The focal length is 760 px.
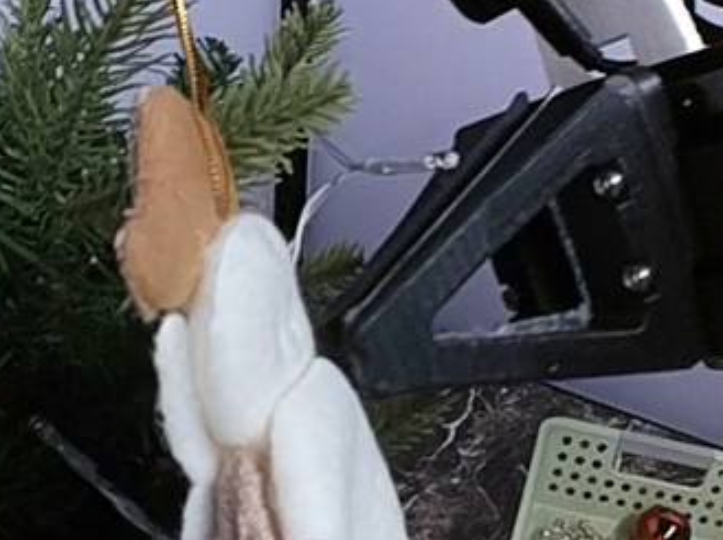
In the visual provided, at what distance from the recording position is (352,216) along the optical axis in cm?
95.4

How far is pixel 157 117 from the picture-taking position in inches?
4.20

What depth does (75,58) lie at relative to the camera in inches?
5.76

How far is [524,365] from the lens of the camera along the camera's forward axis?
14.8 cm

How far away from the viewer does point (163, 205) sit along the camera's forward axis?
0.332 feet

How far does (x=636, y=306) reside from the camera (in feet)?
0.503

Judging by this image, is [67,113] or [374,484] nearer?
[374,484]

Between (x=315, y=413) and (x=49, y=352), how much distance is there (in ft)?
0.330

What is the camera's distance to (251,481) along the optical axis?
0.091 meters

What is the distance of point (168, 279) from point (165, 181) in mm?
15

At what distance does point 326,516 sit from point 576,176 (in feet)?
0.304

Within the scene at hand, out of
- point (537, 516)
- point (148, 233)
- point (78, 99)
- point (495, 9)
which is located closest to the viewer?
point (148, 233)

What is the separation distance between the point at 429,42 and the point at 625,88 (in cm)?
71.1

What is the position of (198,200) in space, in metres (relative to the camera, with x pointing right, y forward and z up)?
(-0.023, 0.104, 0.010)

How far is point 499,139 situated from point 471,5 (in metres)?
0.036

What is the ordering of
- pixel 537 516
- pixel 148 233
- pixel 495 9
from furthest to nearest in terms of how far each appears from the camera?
pixel 537 516, pixel 495 9, pixel 148 233

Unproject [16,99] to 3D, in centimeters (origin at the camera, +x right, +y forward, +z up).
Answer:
(-7.4, 14.7, 3.7)

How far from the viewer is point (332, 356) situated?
138mm

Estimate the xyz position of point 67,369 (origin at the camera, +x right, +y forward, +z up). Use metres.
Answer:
(-0.071, 0.173, -0.025)

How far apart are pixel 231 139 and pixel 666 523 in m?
0.493

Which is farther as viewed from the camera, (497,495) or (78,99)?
(497,495)

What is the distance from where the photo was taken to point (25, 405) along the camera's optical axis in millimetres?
174

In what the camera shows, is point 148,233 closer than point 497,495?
Yes
